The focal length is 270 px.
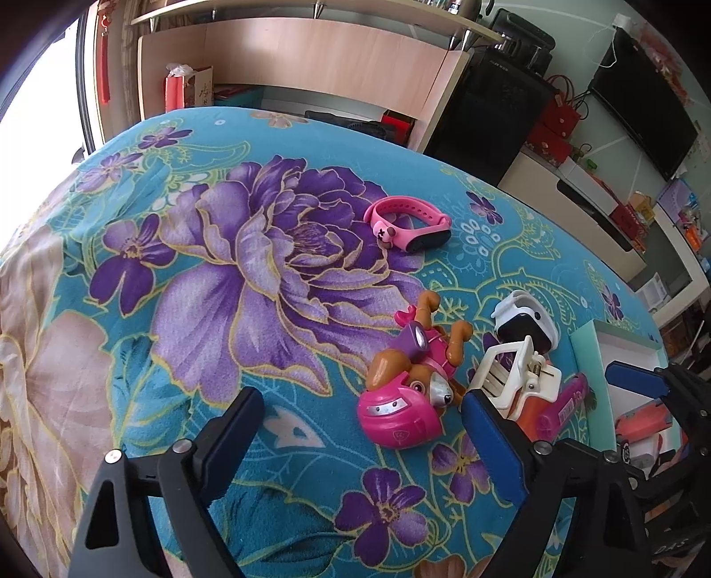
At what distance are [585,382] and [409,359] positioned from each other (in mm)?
153

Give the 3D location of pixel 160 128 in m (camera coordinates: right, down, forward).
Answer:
(-0.245, -0.227, 0.206)

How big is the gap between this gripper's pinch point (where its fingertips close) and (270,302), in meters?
0.064

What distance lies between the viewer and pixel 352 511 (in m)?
0.097

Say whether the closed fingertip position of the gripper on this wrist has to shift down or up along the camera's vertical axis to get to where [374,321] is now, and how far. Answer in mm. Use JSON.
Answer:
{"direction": "up", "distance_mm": 31}

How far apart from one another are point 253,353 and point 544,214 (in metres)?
1.472

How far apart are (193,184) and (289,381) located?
0.173 meters

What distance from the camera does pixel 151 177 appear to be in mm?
163

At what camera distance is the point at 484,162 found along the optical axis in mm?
963

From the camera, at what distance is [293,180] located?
0.653ft

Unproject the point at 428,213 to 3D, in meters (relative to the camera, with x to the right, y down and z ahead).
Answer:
(0.054, -0.080, 0.203)

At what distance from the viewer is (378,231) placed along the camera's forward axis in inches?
7.22

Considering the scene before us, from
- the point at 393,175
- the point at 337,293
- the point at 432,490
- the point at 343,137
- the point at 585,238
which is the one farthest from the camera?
the point at 585,238

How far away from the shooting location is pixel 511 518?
0.356 ft

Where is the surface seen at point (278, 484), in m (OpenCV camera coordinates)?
(-0.035, 0.073, 0.097)

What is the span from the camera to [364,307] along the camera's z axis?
0.157m

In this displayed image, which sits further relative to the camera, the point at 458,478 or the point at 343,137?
the point at 343,137

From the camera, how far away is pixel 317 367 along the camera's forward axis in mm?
131

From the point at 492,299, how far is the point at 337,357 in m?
0.128

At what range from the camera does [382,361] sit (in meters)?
0.112

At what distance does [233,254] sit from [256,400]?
0.091m

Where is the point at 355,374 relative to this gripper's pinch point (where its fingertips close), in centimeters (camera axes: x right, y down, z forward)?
(-0.2, -0.5, 0.4)

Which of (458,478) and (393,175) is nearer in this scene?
(458,478)

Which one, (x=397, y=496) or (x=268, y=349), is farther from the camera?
(x=268, y=349)

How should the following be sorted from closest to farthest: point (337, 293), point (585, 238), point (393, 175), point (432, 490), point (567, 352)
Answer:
point (432, 490)
point (337, 293)
point (567, 352)
point (393, 175)
point (585, 238)

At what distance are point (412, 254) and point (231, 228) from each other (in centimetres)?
12.6

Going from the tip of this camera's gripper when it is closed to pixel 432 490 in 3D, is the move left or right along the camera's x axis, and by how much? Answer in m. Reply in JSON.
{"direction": "right", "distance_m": 0.035}
